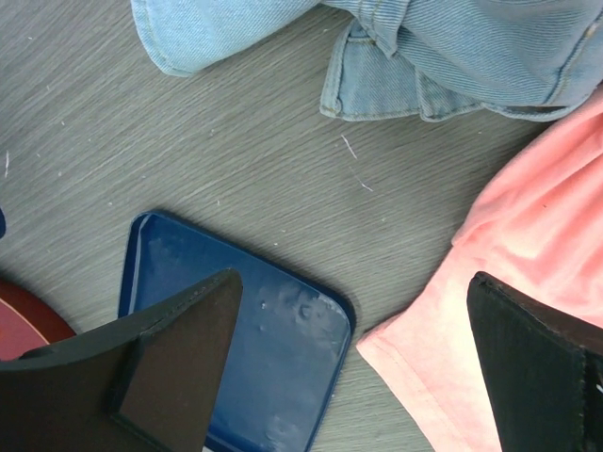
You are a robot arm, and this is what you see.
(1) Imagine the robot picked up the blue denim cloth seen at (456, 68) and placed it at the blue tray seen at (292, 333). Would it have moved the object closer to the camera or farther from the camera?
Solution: farther
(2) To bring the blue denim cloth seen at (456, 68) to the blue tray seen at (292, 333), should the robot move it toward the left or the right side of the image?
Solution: left
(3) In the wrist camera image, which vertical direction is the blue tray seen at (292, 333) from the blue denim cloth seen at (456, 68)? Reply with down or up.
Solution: down
